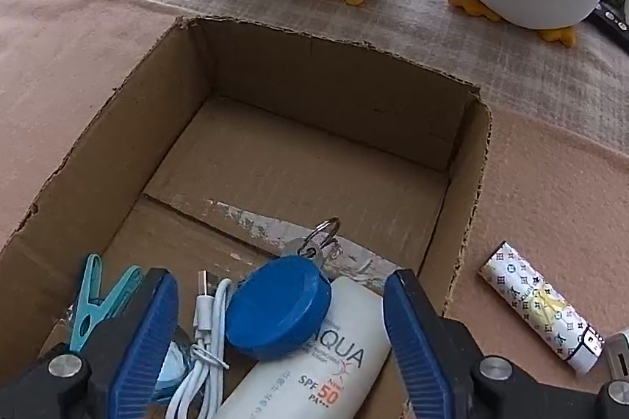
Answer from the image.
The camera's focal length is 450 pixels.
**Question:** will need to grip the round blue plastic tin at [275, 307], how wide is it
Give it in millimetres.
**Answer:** 49 millimetres.

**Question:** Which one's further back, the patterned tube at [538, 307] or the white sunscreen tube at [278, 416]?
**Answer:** The patterned tube.

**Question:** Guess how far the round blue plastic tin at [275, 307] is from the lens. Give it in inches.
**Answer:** 7.2 inches.

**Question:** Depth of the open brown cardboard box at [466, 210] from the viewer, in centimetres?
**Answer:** 16.7 centimetres.

